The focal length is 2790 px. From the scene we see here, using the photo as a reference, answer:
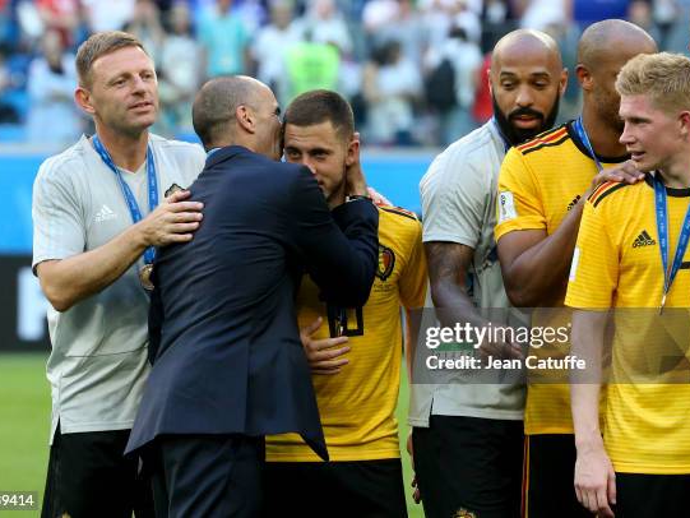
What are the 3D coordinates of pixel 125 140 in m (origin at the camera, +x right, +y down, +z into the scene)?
(-0.88, -0.47, 11.13)

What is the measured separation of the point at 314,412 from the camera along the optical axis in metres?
9.55

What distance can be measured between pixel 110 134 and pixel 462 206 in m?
1.45

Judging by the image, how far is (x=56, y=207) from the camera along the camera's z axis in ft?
35.3

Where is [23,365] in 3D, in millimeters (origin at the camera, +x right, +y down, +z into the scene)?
(-3570, 1183, 30994)

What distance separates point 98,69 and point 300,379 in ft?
7.03

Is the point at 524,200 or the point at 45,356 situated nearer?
the point at 524,200

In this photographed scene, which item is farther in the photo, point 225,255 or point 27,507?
point 27,507

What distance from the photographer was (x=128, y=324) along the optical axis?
1087 cm

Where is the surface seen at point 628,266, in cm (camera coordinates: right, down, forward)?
(92, 2, 906)

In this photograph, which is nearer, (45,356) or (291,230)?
(291,230)

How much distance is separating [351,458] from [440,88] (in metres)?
22.3

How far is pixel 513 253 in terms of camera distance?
10.2 metres

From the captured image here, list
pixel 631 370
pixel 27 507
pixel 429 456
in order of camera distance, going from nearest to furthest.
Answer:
pixel 631 370, pixel 429 456, pixel 27 507

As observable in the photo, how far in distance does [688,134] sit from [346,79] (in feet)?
78.5

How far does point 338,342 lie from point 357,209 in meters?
0.52

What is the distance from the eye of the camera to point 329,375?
1045 centimetres

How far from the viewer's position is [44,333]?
106 feet

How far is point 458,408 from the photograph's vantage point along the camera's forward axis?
1085 cm

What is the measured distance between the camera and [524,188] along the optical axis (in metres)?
10.4

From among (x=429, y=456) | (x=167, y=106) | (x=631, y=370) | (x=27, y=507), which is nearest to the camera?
(x=631, y=370)

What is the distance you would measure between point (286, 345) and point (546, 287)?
3.64 feet

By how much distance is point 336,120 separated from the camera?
10297mm
